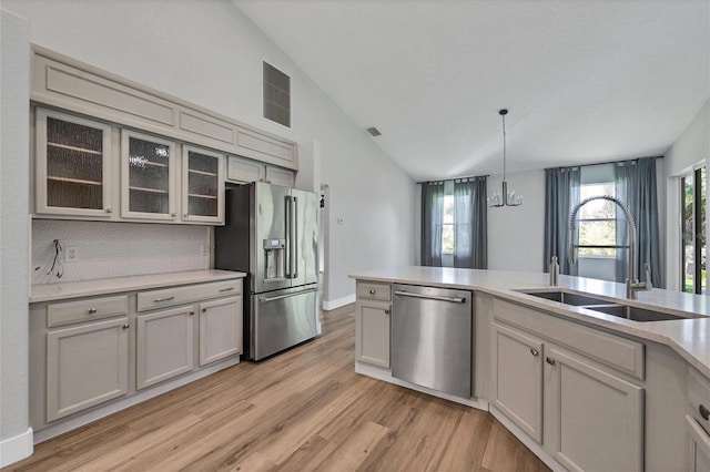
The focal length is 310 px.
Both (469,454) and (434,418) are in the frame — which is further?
(434,418)

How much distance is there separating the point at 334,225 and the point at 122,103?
313 centimetres

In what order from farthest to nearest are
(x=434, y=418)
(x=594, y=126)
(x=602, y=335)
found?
(x=594, y=126) > (x=434, y=418) > (x=602, y=335)

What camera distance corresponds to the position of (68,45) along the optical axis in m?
2.32

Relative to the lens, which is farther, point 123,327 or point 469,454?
point 123,327

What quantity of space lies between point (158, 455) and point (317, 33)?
13.9 ft

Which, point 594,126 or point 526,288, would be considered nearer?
point 526,288

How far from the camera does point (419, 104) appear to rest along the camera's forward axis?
459 cm

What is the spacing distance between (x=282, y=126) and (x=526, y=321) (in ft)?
12.0

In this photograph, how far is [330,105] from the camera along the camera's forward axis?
197 inches

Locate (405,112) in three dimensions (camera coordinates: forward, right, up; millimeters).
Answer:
(4867, 798, 1955)

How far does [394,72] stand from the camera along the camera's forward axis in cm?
402

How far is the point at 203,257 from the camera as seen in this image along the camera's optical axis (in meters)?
3.25

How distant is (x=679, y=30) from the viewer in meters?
2.90

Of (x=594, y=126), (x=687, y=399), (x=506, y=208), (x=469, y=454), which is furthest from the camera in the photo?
(x=506, y=208)

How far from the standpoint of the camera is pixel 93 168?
2264 millimetres

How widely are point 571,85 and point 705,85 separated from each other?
1.34 meters

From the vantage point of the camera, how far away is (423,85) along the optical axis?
4172 millimetres

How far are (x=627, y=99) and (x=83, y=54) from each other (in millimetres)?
5825

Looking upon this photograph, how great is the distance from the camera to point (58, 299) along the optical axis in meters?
1.87

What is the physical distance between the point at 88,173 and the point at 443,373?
2.97 metres

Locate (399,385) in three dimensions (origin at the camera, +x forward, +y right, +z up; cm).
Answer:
(254, 37, -123)

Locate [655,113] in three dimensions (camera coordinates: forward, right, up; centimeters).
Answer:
(418, 408, 167)
